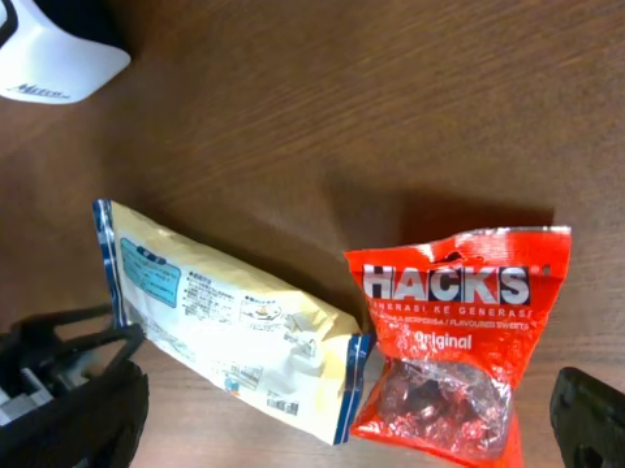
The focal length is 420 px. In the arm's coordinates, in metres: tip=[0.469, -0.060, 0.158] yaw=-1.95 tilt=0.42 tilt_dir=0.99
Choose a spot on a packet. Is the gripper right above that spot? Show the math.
Packet: pixel (249, 330)
Where the gripper would land: (466, 204)
Error right in the image: about -0.138 m
Error up in the image: about -0.103 m
Image right, in the arm's axes = (cos(yaw), sin(yaw)) = (cos(-1.95), sin(-1.95)) = (-0.370, -0.929)
Image up, in the arm's axes = (-sin(yaw), cos(yaw)) = (0.929, -0.370)
Move = error right * image right + error up * image up = -0.138 * (-0.370, -0.929) + (-0.103) * (0.929, -0.370) = (-0.045, 0.166) m
New position = tip + move = (0.469, -0.060) + (-0.045, 0.166) = (0.424, 0.106) m
Length of the move = sqrt((-0.045)^2 + 0.166^2) = 0.172 m
Lined up (within 0.02 m)? 0.172 >= 0.02, so no
